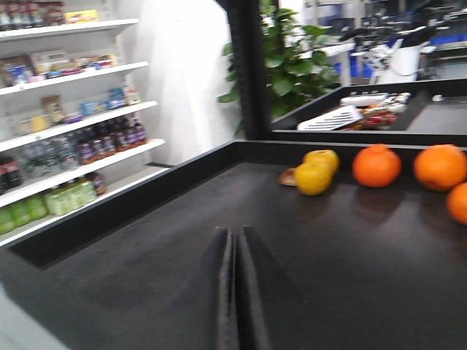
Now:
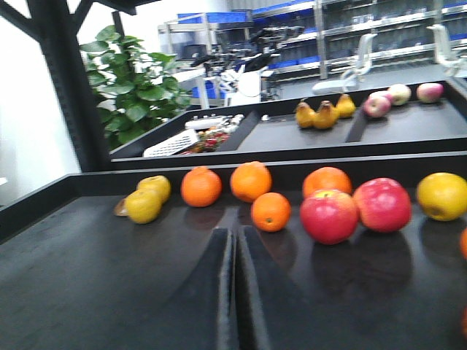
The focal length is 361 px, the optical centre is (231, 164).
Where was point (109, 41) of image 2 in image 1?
[264, 14]
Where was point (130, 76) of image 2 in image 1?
[279, 50]
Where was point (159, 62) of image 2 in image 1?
[310, 35]
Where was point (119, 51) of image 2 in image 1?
[272, 24]
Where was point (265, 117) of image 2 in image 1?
[437, 97]
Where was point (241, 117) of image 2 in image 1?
[408, 95]
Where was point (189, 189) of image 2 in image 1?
[364, 167]
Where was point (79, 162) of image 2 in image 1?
[243, 129]
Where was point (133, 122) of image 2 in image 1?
[278, 96]
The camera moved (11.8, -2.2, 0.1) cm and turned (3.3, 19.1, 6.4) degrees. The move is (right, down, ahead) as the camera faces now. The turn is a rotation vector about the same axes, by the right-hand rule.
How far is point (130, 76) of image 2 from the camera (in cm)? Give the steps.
In image 1: (279, 50)
Lens distortion: small
With the camera's turn undone = (279, 50) rotated by (-3.3, -19.1, -6.4) degrees = (146, 73)
Parallax in x = 146 - 130 = 16 px
Pixels from centre = 146 - 231 = -85 px
Depth = (focal length · move right - pixels from centre · move ahead) / parallax = (361 · 11.8 - (-85) · 0.1) / 16 = (4259.8 - (-8.5)) / 16 = 4268.3 / 16 = 266.8 cm
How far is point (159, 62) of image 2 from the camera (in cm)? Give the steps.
In image 1: (310, 35)
Lens distortion: small
With the camera's turn undone = (310, 35) rotated by (-3.3, -19.1, -6.4) degrees = (175, 58)
Parallax in x = 175 - 159 = 16 px
Pixels from centre = 175 - 231 = -56 px
Depth = (focal length · move right - pixels from centre · move ahead) / parallax = (361 · 11.8 - (-56) · 0.1) / 16 = (4259.8 - (-5.6)) / 16 = 4265.4 / 16 = 266.6 cm
